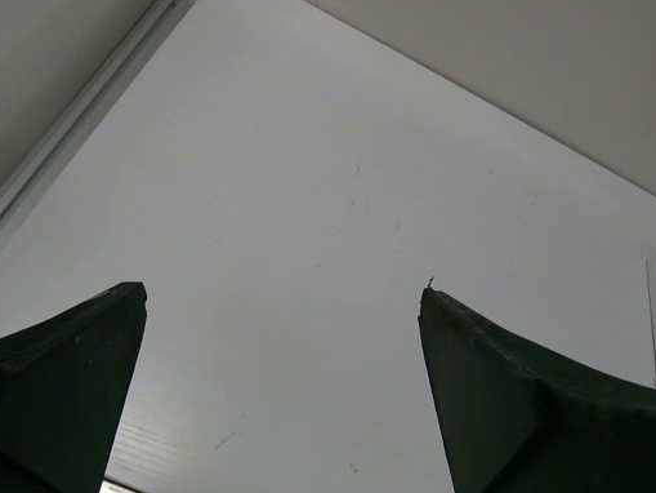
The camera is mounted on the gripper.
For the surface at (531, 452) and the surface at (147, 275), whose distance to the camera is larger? surface at (147, 275)
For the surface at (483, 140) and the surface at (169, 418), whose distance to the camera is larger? surface at (483, 140)
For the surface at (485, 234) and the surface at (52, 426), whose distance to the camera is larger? surface at (485, 234)
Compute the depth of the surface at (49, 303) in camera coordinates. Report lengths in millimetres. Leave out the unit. 447
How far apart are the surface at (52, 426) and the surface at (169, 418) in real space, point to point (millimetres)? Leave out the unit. 384
